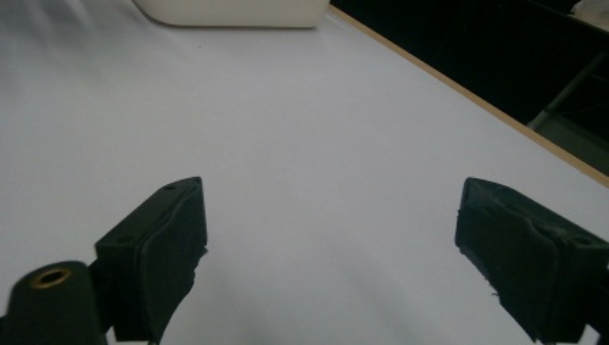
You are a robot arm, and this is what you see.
(1) Is the camera closer to the surface at (x=570, y=170) than to the surface at (x=165, y=299)? (Y/N)
Solution: N.
(2) Is the surface at (x=138, y=200) or the surface at (x=592, y=204) the nearer one?
Solution: surface at (x=138, y=200)
(3) Please report the distance between the lens and the surface at (x=593, y=128). (Unit: cm)
Solution: 144.1
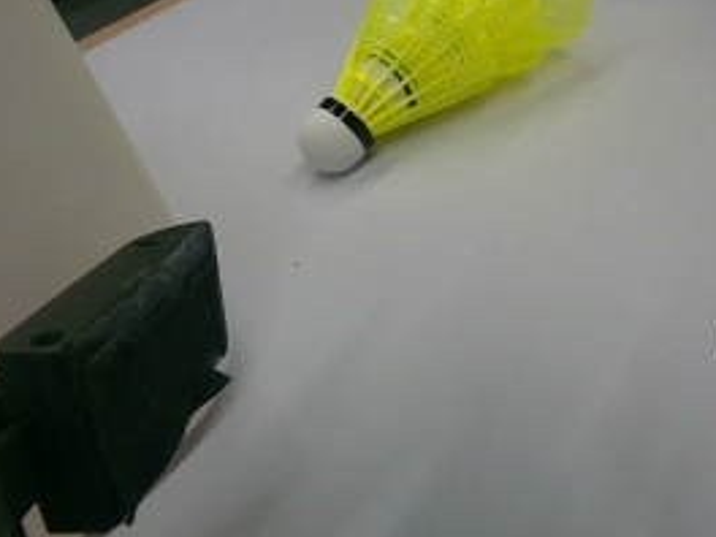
(4) Is the camera closer to the surface at (x=80, y=33) than to the surface at (x=532, y=465)? (Y/N)
Solution: N.
(5) Is the surface at (x=305, y=183) or the surface at (x=117, y=343) the nearer one?
Solution: surface at (x=117, y=343)
(6) Please report the distance between the lens and the surface at (x=579, y=302). (Unit: cm)
Solution: 16.8
